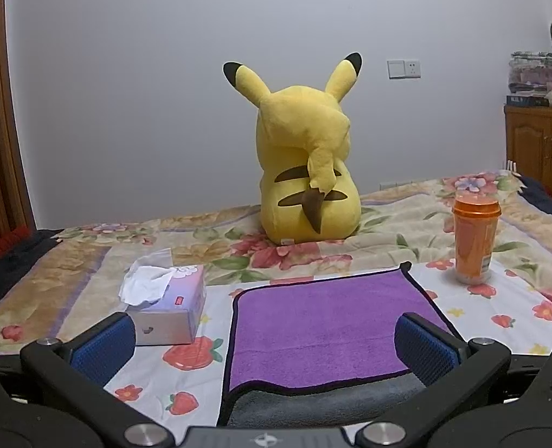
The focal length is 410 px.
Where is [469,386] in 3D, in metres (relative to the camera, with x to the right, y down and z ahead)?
(0.041, 0.034, 0.073)

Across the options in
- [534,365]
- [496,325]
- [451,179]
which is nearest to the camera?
[534,365]

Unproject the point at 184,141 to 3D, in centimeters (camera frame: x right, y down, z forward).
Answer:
(-42.3, -38.3, 180.8)

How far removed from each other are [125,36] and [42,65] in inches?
18.15

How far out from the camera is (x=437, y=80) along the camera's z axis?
1.798 meters

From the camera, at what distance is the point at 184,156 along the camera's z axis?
5.996ft

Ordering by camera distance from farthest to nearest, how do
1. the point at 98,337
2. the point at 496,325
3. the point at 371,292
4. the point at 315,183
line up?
the point at 315,183 → the point at 371,292 → the point at 496,325 → the point at 98,337

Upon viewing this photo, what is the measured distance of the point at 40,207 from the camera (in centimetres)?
183.9

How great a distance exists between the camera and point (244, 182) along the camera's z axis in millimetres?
1883

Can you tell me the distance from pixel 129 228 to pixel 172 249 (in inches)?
8.49

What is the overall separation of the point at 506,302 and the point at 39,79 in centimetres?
205.9

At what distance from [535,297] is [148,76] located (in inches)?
68.24

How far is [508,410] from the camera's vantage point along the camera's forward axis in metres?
0.061

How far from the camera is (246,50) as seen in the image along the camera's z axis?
5.622 feet

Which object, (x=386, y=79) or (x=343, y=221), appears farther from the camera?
(x=386, y=79)

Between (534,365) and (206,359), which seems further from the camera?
(206,359)

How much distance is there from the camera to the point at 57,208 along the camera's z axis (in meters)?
1.848

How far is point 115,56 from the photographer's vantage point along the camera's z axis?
166.4cm

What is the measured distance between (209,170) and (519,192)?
1.324 meters

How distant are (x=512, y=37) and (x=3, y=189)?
2.334m

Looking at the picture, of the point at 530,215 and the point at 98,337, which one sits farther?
the point at 530,215

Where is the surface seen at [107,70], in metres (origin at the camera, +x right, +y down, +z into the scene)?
(-0.786, -0.720, 1.681)

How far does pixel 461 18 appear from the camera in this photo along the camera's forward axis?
170.5 centimetres
